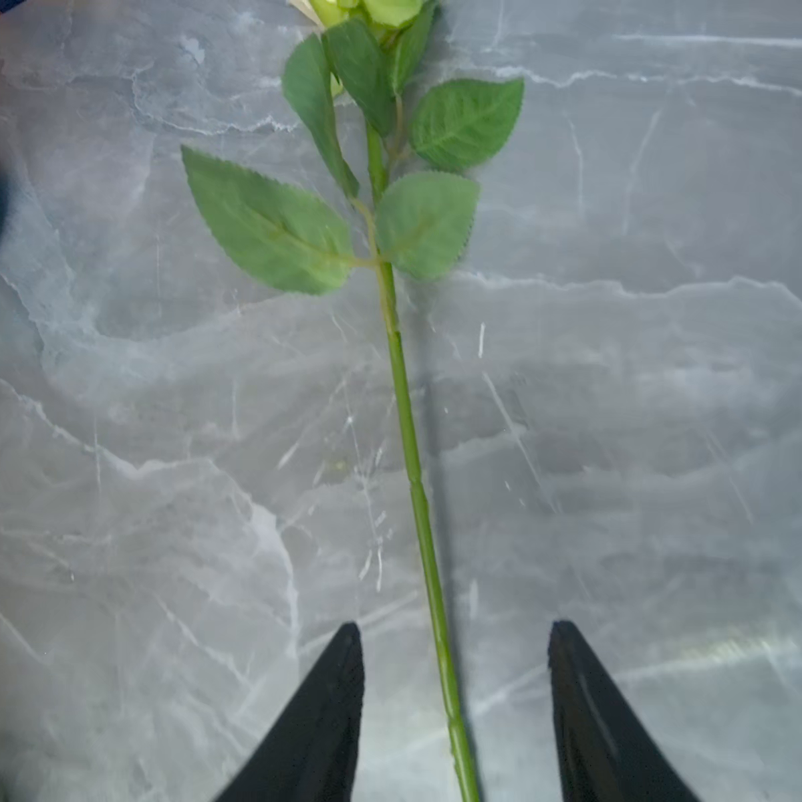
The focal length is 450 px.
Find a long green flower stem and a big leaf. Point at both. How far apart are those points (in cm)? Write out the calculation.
Long green flower stem: at (460, 744), depth: about 13.9 cm
Big leaf: at (277, 229), depth: about 14.2 cm
Offset in the image plane: about 16.1 cm
Depth offset = 14.2 - 13.9 = 0.3 cm
Total distance = sqrt(offset in the image plane^2 + depth offset^2) = sqrt(16.1^2 + 0.3^2) = 16.1 cm
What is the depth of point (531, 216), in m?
0.172
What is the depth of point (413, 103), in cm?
19.5
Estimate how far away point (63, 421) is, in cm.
20.4
